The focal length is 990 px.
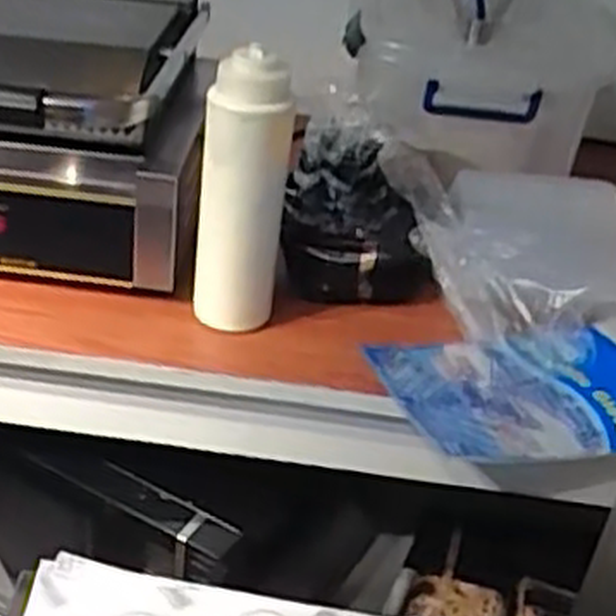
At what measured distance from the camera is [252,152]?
2.595ft

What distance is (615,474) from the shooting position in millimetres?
815

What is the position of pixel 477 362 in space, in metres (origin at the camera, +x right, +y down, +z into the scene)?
(0.138, 0.046, 0.844)

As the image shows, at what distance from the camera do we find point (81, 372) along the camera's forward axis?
817 millimetres

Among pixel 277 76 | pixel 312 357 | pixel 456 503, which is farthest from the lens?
pixel 456 503

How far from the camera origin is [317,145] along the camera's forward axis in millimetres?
943

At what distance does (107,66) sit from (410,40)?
0.265 metres

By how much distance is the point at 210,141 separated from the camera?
30.56 inches

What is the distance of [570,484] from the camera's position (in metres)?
0.836

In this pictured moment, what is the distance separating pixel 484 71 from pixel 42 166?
15.24 inches

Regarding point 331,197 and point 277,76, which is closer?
point 277,76

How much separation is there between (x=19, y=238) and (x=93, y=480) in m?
0.228

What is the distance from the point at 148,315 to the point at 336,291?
6.84 inches

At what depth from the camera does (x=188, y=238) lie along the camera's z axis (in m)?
0.897

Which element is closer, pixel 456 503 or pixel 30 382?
pixel 30 382

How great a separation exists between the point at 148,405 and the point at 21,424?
123 millimetres

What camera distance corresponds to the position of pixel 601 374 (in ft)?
2.818

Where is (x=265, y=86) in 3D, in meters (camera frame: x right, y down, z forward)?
(-0.032, -0.162, 0.753)

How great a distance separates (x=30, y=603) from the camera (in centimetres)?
64.7

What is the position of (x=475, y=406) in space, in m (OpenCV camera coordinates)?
(0.131, 0.079, 0.803)

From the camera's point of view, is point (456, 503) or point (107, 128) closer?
point (107, 128)

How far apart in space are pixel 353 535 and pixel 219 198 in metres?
0.771

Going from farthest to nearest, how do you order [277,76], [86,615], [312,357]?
[312,357] → [277,76] → [86,615]
